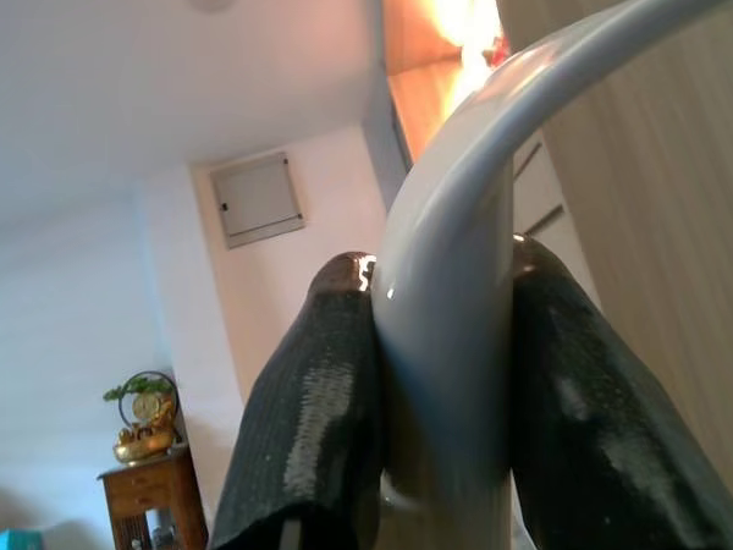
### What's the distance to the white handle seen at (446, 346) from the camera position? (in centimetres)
About 6.4 cm.

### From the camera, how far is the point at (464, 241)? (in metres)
Close to 0.061 m.

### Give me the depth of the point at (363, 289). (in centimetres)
The depth is 7.2 cm.

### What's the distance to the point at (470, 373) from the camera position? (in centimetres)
That's 6.6 cm.

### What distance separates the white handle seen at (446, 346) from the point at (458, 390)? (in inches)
I get 0.3 in.

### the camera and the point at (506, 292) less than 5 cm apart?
no

